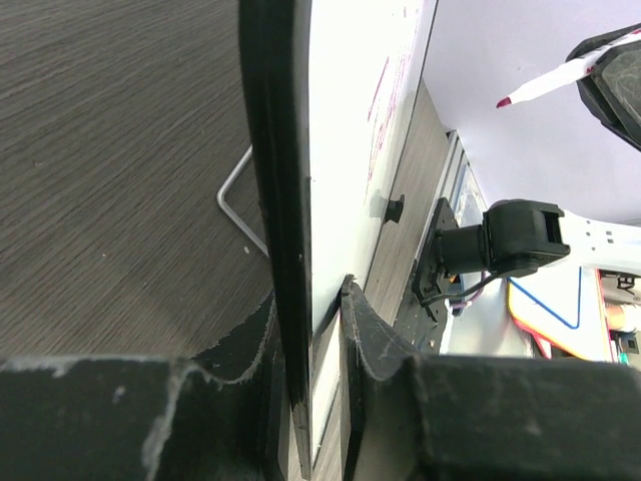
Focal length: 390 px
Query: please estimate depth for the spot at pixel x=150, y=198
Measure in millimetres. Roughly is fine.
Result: ~221 mm
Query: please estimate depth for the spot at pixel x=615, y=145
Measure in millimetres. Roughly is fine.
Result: ~657 mm
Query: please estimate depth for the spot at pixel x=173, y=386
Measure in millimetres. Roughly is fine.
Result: ~39 mm
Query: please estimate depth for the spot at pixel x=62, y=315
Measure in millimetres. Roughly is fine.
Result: ~176 mm
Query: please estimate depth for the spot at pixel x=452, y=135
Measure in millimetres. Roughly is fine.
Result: ~719 mm
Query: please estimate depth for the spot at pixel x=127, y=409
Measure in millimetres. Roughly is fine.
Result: ~32 mm
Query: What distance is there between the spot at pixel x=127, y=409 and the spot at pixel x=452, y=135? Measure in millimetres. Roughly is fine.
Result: ~763 mm
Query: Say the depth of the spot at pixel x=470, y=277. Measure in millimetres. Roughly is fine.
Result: ~593 mm
